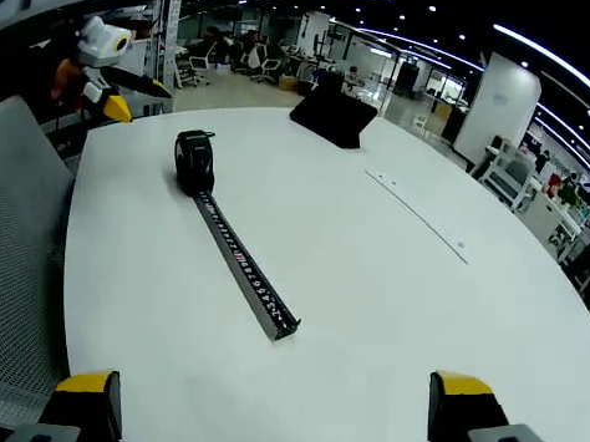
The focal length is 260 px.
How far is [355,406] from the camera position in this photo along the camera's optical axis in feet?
0.648

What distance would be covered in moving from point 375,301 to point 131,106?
122.0cm

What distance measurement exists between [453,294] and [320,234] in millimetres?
229

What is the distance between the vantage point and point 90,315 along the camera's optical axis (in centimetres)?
19.8

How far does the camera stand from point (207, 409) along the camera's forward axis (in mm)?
169

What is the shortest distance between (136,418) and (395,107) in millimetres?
6125

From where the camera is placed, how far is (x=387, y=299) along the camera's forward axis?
1.009ft

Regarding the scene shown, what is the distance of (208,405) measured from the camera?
0.565ft

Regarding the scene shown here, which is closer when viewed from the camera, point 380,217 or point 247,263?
point 247,263

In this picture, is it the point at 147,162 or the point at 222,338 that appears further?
the point at 147,162

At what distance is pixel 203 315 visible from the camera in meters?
0.238

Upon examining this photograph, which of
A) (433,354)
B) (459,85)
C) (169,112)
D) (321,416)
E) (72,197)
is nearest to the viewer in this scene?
(321,416)

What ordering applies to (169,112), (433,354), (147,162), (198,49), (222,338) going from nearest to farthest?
(222,338), (433,354), (147,162), (169,112), (198,49)

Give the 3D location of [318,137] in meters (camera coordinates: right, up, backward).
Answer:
(0.065, 0.225, -0.688)

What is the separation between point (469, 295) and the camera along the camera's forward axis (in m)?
0.349

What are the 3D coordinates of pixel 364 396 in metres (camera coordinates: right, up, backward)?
(0.071, -0.164, -0.207)

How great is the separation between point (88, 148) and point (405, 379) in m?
0.720

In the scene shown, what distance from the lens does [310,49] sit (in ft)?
16.480

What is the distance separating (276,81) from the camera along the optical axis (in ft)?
15.138

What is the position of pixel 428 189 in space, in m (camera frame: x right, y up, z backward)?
(0.340, 0.086, -0.610)

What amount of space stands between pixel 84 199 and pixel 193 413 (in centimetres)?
36.6

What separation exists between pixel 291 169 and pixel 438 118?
6.267m

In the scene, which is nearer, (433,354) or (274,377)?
(274,377)
